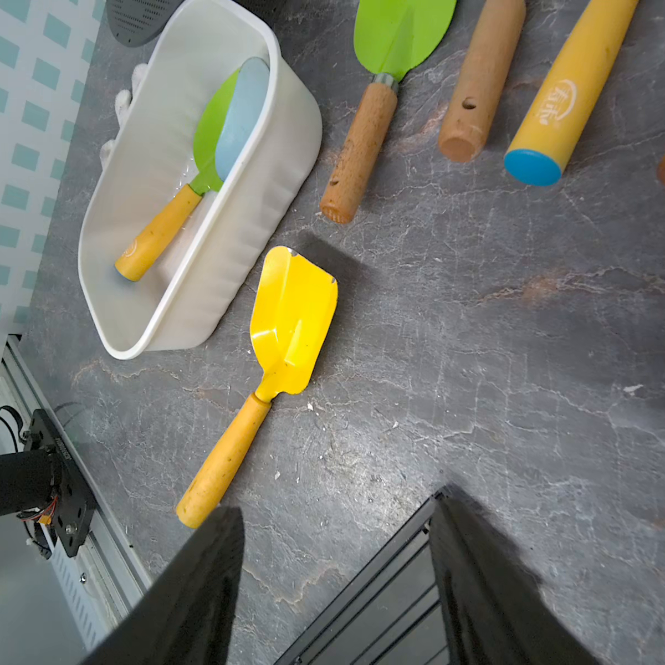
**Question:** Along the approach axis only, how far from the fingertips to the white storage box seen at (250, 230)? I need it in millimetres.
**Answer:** 198 mm

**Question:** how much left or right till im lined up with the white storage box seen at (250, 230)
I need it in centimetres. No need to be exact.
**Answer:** left 6 cm

